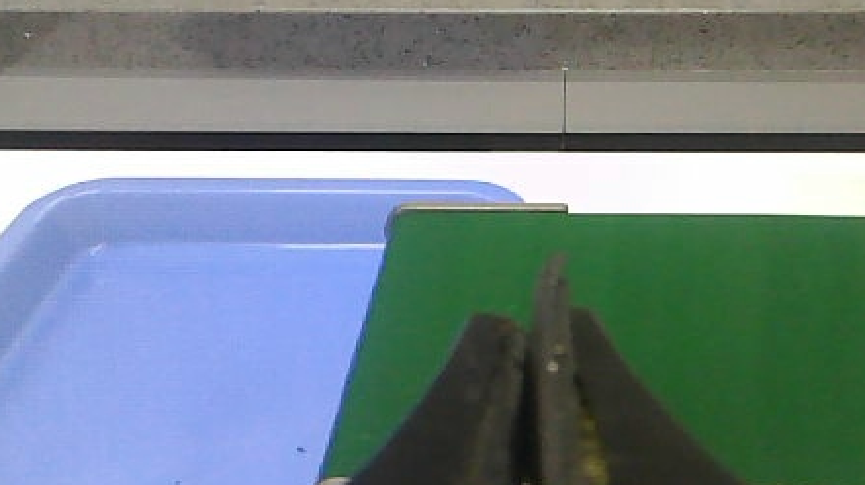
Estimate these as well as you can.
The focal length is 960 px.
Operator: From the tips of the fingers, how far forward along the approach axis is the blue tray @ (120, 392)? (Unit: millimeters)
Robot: 261 mm.
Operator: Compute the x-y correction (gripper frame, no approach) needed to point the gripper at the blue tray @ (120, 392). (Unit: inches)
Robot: Left by 6.7 in / down by 6.7 in.
